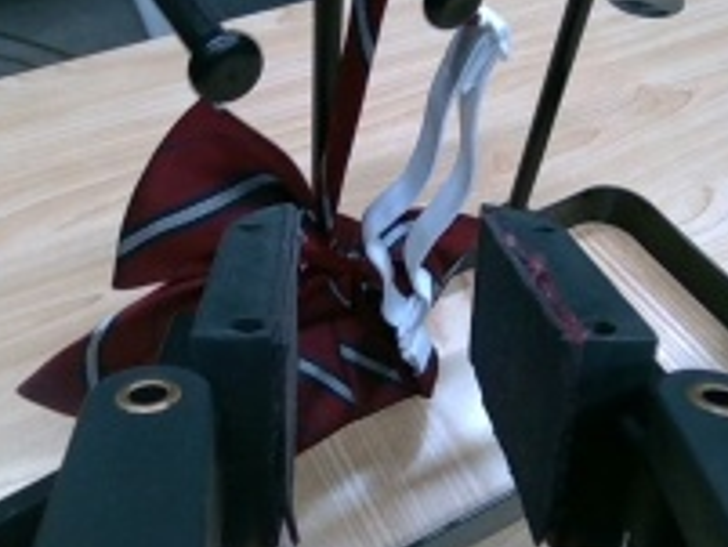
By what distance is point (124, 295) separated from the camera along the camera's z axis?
1.080 ft

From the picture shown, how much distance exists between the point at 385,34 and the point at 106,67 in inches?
6.39

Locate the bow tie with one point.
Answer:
[201, 201]

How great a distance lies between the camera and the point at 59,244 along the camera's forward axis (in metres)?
0.345

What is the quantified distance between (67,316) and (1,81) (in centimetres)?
17.5

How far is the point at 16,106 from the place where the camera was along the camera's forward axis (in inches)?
15.91

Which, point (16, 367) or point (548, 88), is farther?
point (16, 367)

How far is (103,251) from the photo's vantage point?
1.126 ft

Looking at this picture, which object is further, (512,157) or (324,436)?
(512,157)

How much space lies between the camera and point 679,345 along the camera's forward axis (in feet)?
1.034

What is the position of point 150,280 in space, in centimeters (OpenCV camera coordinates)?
(-5.8, 0.2, 20.9)

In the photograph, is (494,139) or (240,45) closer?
(240,45)

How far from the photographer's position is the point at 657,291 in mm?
332

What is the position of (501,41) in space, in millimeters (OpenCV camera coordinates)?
(29, -50, 168)

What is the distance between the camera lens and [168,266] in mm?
207

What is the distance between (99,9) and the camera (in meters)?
1.553

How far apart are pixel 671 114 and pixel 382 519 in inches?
10.81
